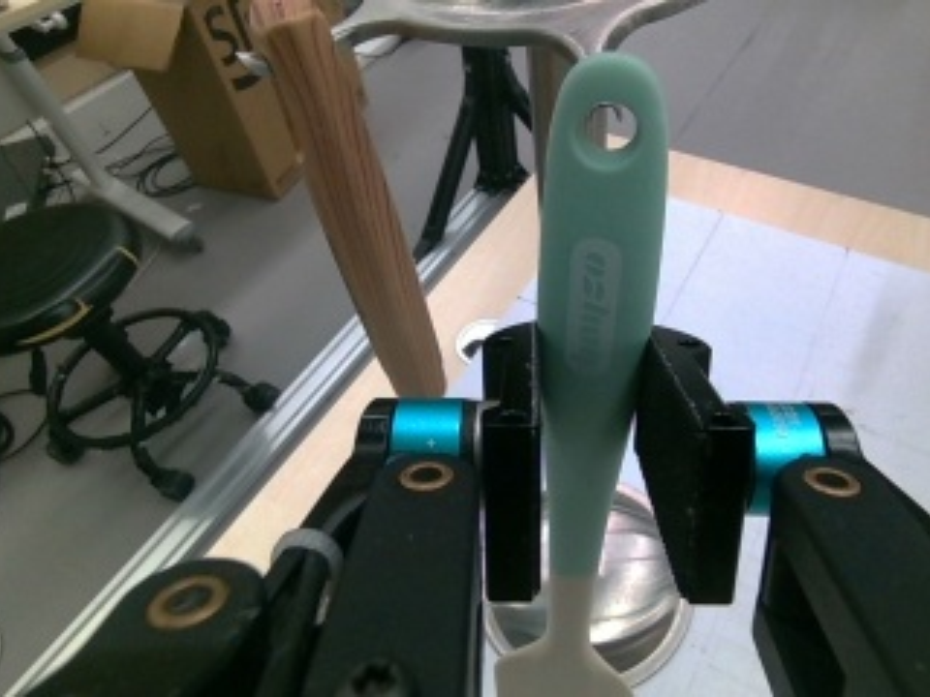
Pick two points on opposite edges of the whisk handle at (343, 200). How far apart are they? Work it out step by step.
Real size ≈ 1.5 cm
Edge pixels: (317, 209), (386, 186)
Size in pixels = √((386 − 317)² + (209 − 186)²) = 73 px
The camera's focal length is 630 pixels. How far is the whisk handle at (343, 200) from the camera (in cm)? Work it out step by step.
Depth = focal length × real size / size in pixels = 630 × 1.5 / 73 = 12.9 cm
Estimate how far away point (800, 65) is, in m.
1.932
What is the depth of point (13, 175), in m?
1.758
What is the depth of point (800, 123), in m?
1.755
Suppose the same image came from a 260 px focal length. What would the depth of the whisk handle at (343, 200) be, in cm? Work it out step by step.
Depth = focal length × real size / size in pixels = 260 × 1.5 / 73 = 5.3 cm
